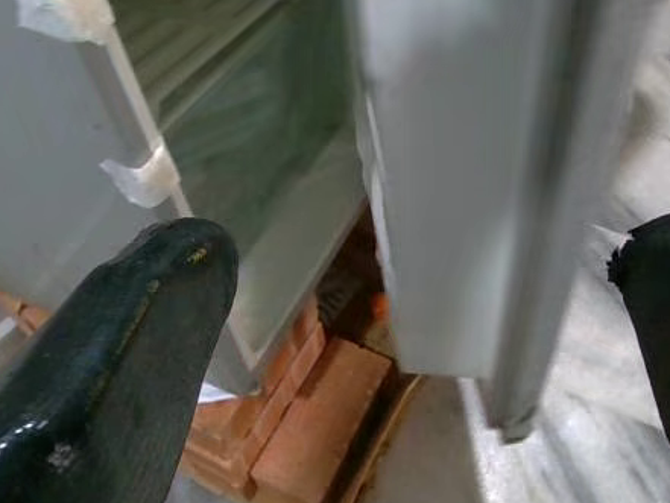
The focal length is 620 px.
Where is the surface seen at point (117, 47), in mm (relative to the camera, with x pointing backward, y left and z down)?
(-332, 116, -109)

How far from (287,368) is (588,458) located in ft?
1.298

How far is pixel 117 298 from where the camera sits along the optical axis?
71mm

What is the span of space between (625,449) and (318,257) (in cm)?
46.7

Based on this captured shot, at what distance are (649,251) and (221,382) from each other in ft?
1.913

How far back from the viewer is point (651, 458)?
76.7 cm

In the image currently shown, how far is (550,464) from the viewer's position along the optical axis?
0.777 m

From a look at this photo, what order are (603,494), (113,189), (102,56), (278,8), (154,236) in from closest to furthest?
(154,236) < (102,56) < (113,189) < (278,8) < (603,494)

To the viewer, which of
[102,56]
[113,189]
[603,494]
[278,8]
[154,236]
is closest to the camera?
[154,236]

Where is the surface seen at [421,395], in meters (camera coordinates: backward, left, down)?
(-0.847, -0.118, 0.195)

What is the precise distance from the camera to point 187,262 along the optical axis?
3.33 inches

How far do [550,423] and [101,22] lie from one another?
2.364ft

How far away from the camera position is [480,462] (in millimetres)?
788

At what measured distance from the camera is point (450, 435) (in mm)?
812

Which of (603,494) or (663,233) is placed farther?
(603,494)

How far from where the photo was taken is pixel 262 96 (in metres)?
0.639

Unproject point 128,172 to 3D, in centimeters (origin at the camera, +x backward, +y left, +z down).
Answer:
(-38.7, 12.7, -4.9)

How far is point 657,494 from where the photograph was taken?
2.431ft

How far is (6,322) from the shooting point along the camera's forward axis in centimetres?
90.3

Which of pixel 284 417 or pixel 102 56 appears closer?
pixel 102 56

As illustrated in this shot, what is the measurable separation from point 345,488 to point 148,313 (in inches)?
28.81

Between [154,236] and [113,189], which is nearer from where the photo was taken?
[154,236]

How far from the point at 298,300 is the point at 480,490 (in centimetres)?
34.7
